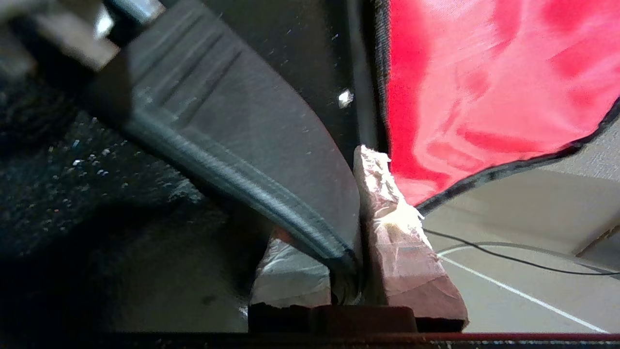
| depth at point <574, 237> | 37.4 centimeters |
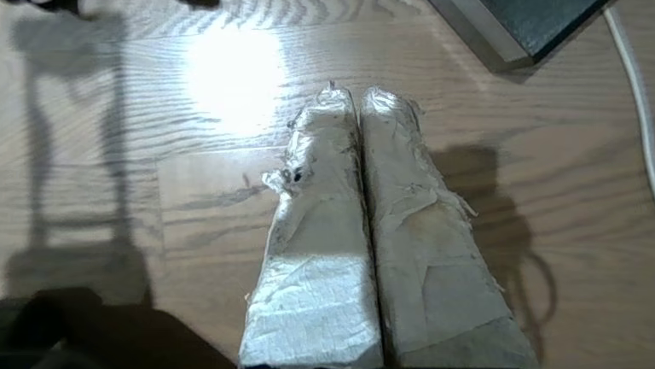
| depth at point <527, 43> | 45.9 centimeters |
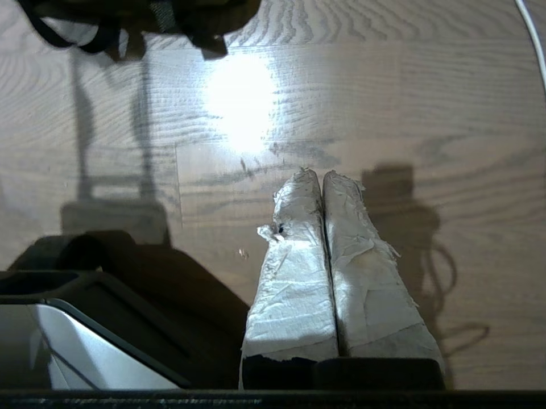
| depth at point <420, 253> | 55.7 centimeters |
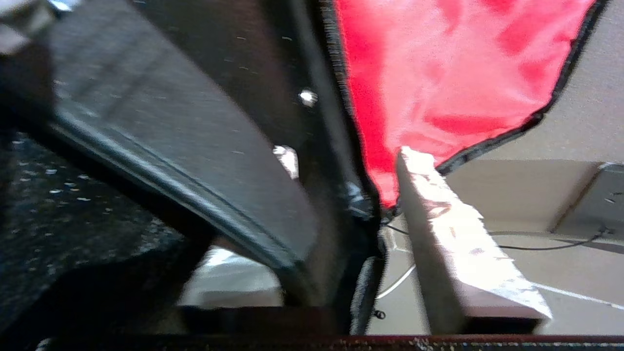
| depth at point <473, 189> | 48.5 centimeters |
